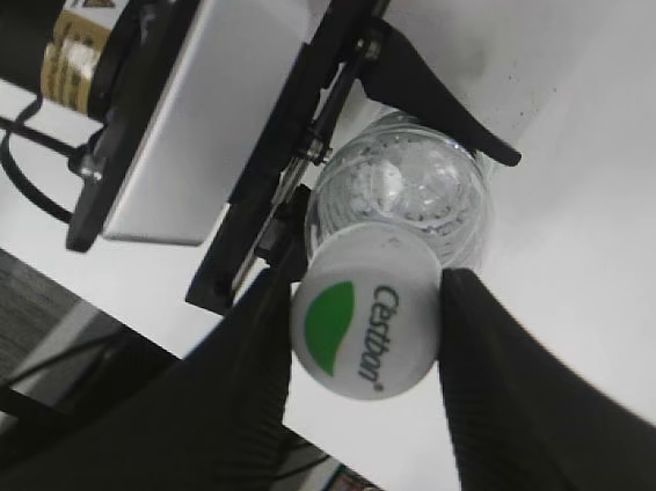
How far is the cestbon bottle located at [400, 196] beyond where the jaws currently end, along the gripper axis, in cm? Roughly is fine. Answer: 6 cm
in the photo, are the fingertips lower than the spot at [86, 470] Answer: No
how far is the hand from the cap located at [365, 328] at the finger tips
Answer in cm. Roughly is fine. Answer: 1 cm
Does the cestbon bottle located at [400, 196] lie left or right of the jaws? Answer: Right
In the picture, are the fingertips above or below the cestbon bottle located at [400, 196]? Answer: Below
